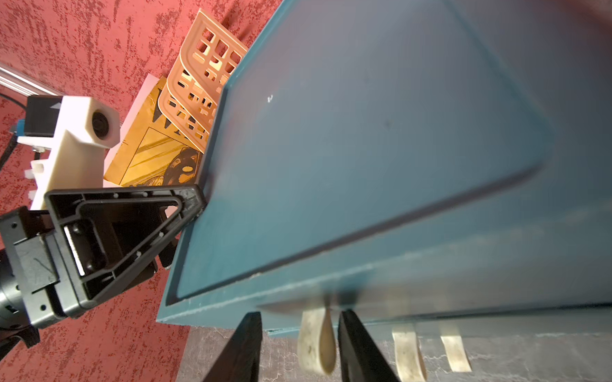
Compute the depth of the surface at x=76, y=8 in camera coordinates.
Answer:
~370 millimeters
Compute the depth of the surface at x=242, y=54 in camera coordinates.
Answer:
~342 millimeters
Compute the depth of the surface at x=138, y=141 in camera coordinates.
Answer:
~419 millimeters
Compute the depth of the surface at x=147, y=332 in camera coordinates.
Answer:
~587 millimeters
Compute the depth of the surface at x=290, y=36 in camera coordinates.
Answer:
~152 millimeters
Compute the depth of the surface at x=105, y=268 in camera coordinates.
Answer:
~129 millimeters
